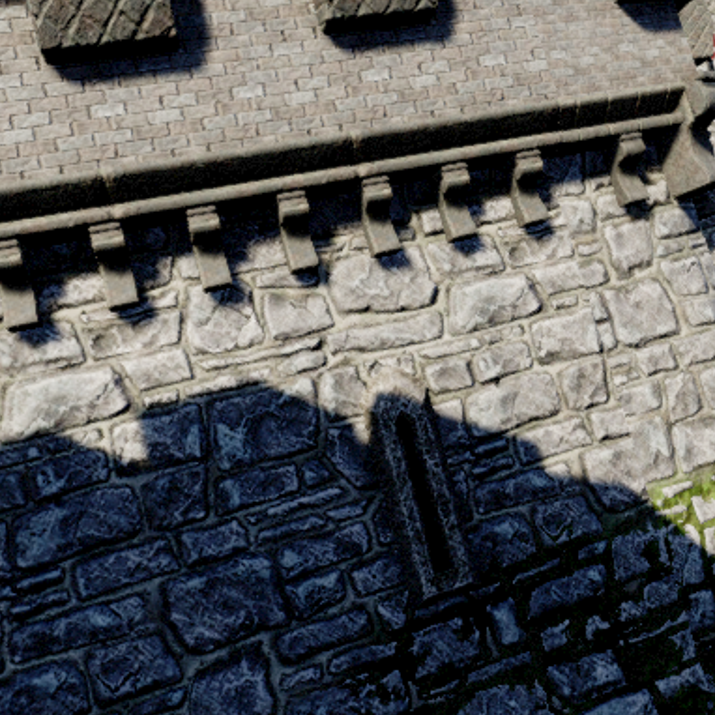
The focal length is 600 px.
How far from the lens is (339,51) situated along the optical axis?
6722mm

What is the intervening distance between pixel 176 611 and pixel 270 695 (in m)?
1.30

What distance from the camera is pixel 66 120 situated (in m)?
5.83

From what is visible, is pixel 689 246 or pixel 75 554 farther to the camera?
pixel 689 246

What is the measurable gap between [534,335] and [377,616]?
3737 mm

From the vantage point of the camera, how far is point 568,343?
7.61m

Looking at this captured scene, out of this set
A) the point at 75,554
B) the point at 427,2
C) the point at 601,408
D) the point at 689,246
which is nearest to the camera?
the point at 75,554

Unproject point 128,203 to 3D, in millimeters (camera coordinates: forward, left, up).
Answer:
(6031, 2403, 1618)

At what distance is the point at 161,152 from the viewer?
238 inches

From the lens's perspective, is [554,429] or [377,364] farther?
[554,429]

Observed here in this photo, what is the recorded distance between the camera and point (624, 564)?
745 centimetres

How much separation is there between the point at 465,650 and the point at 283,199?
17.5 feet

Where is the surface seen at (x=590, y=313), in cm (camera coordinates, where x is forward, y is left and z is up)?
(775, -290, 57)

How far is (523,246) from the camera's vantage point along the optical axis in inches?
300

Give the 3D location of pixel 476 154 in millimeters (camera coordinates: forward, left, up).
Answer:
(7103, -1384, 2414)

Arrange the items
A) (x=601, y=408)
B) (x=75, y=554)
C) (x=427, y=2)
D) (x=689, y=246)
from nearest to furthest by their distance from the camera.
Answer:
1. (x=75, y=554)
2. (x=427, y=2)
3. (x=601, y=408)
4. (x=689, y=246)

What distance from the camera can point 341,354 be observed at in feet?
22.4

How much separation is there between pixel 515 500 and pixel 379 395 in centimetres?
205

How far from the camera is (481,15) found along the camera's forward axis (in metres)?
7.27

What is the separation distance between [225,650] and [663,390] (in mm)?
6055

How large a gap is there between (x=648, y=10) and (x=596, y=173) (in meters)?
2.28

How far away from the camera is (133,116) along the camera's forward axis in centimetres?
602
